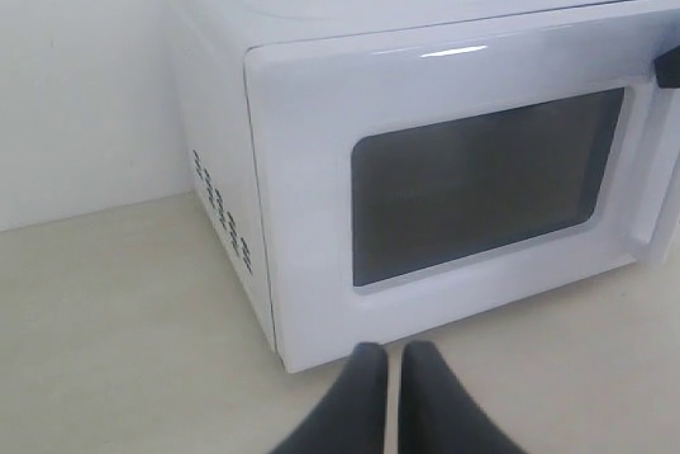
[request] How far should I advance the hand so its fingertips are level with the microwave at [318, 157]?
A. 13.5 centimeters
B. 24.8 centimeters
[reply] B. 24.8 centimeters
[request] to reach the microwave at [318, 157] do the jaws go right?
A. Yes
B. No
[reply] B. No
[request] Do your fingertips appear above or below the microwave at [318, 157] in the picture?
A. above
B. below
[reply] B. below
